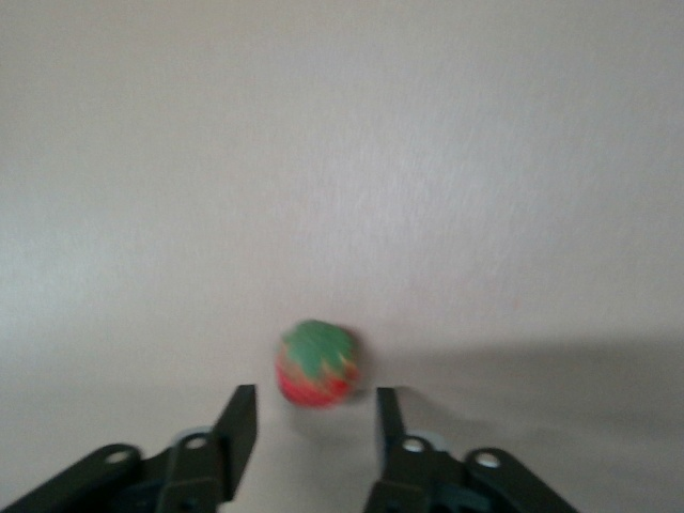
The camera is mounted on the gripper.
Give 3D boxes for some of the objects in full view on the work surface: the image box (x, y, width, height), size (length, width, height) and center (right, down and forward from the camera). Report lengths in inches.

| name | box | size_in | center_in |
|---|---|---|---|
| red toy strawberry | [276, 321, 82, 86] | [1.3, 1.3, 0.6] | [-0.4, 1.7, 6.8] |

